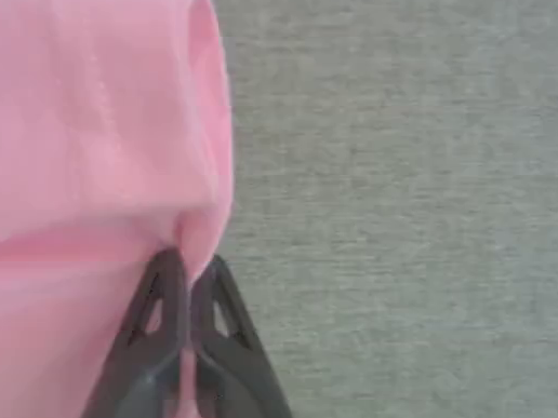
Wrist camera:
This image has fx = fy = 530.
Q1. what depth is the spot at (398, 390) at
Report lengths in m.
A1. 0.140 m

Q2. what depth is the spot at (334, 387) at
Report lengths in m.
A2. 0.135 m

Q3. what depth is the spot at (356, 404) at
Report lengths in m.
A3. 0.137 m

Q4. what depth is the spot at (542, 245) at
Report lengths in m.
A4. 0.147 m

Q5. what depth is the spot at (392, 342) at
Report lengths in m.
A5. 0.138 m

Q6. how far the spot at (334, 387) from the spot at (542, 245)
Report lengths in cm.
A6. 6.2 cm

